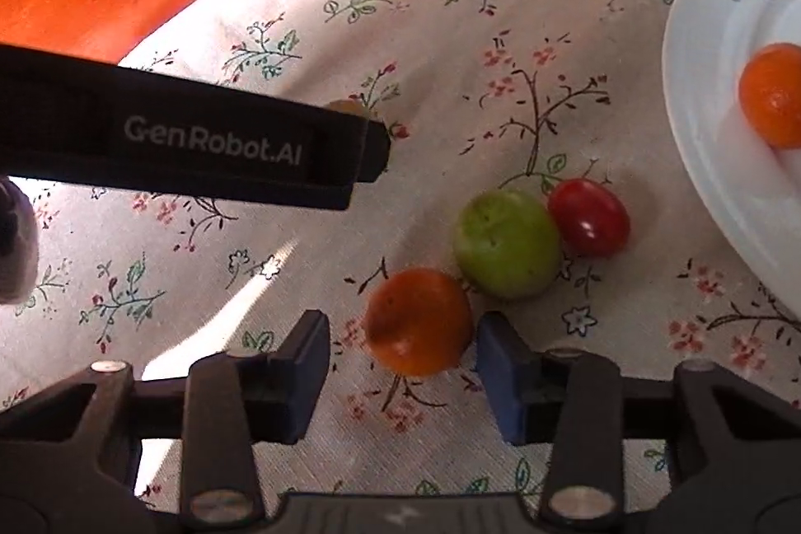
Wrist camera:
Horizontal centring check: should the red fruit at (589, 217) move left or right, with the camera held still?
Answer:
Left.
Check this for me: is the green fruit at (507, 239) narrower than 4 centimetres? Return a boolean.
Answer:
True
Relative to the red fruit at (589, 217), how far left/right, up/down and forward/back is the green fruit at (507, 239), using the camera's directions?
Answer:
2.5 centimetres left / 0.5 centimetres down / 0.7 centimetres back.
